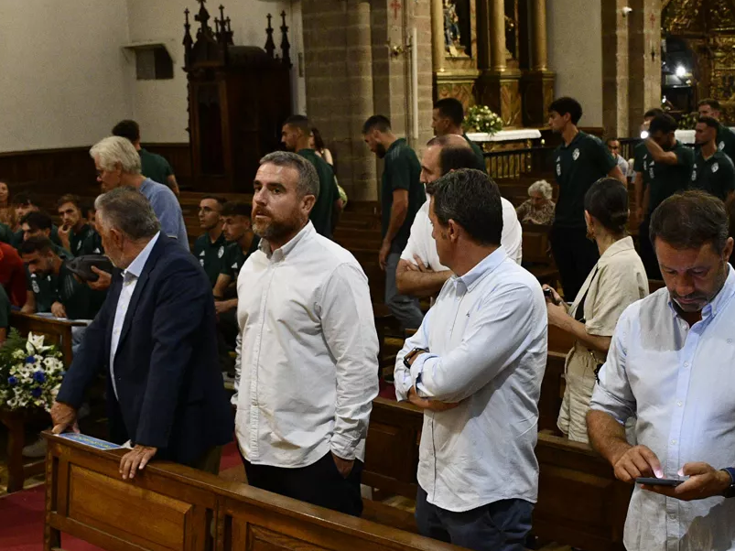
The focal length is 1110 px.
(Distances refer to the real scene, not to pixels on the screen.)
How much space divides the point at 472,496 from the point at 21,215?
6235mm

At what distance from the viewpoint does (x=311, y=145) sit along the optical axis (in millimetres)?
7712

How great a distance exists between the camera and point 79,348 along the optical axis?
3.77 meters

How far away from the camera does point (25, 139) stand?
1503cm

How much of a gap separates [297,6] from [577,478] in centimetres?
1079

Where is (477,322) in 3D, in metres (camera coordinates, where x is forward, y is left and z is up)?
(2.70, -0.27, -0.12)

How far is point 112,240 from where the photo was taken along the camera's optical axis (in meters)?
3.61

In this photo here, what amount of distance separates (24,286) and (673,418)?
17.3 ft

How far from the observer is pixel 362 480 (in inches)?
168

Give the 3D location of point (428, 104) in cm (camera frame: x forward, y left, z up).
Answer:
(1216, -68, 186)

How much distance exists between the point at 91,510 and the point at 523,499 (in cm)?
167

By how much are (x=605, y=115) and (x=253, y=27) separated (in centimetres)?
490

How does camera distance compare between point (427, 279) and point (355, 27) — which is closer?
point (427, 279)

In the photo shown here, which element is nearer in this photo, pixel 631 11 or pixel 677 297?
pixel 677 297

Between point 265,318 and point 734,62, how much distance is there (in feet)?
59.1

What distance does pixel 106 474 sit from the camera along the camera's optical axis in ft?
12.2

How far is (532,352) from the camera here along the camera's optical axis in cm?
280

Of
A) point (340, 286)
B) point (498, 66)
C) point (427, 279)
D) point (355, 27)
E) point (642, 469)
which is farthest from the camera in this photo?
point (498, 66)

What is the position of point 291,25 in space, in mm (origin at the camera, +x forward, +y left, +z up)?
(13599, 896, 3006)

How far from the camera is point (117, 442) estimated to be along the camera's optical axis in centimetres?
387

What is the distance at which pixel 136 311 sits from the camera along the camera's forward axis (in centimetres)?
357

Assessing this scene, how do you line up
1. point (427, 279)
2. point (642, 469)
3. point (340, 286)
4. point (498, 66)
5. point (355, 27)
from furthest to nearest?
point (498, 66) → point (355, 27) → point (427, 279) → point (340, 286) → point (642, 469)
